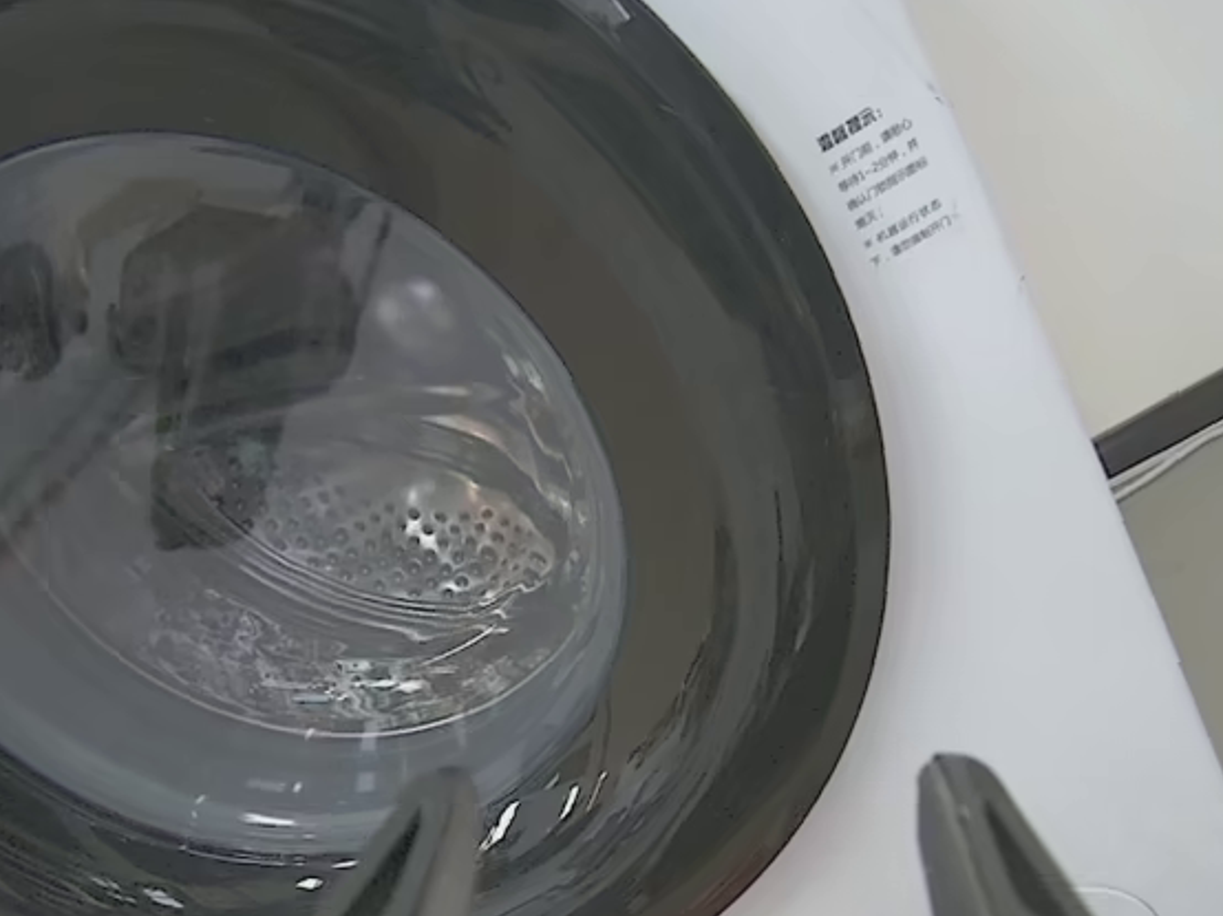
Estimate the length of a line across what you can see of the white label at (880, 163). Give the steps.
Actual size ≈ 4.5 cm
Edges: (859, 110), (916, 249)
Size in pixels = √((916 - 859)² + (249 - 110)²) = 150 px
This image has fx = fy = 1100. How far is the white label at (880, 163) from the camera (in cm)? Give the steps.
Distance = focal length × actual size / size in pixels = 1100 × 4.5 / 150 = 33.0 cm
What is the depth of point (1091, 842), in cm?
48.4
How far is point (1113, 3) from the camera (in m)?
0.672
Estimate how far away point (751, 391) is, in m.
0.357
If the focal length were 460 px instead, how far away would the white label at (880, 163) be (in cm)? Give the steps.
Distance = focal length × actual size / size in pixels = 460 × 4.5 / 150 = 13.8 cm
